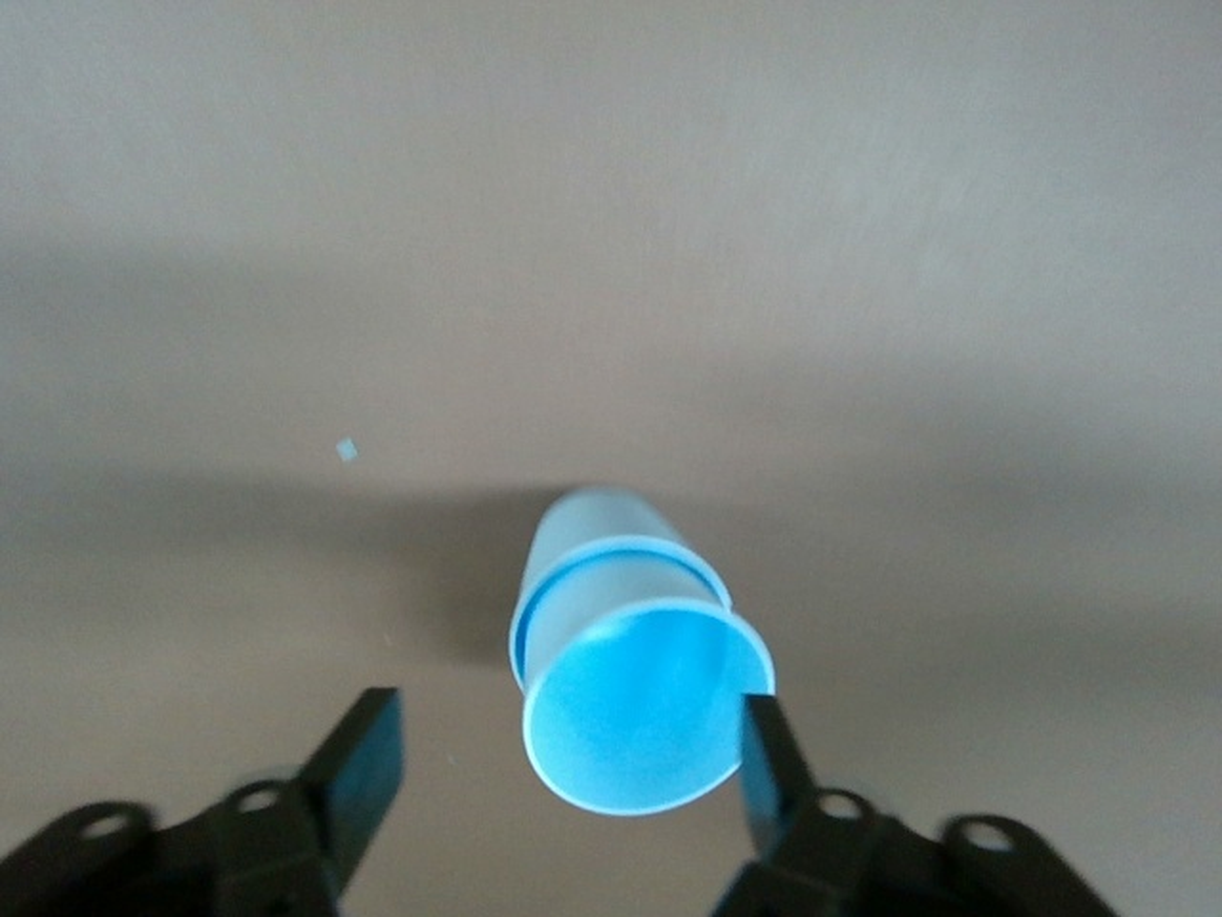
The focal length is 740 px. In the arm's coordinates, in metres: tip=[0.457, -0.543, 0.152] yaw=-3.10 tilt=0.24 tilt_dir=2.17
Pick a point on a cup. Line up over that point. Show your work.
Cup: at (659, 711)
Where the gripper would land: (558, 638)
Error right in the image ~ 0.034 m
Error up in the image ~ -0.046 m
Image right, in the arm's axes = (cos(yaw), sin(yaw)) = (cos(-3.10), sin(-3.10)) = (-0.999, -0.042)
Image up, in the arm's axes = (-sin(yaw), cos(yaw)) = (0.042, -0.999)
Move = error right * image right + error up * image up = 0.034 * (-0.999, -0.042) + (-0.046) * (0.042, -0.999) = (-0.036, 0.045) m
New position = tip + move = (0.457, -0.543) + (-0.036, 0.045) = (0.421, -0.498) m
Length of the move = sqrt((-0.036)**2 + 0.045**2) = 0.058 m
Lined up before the move (within 0.02 m)? 0.058 >= 0.02, so no
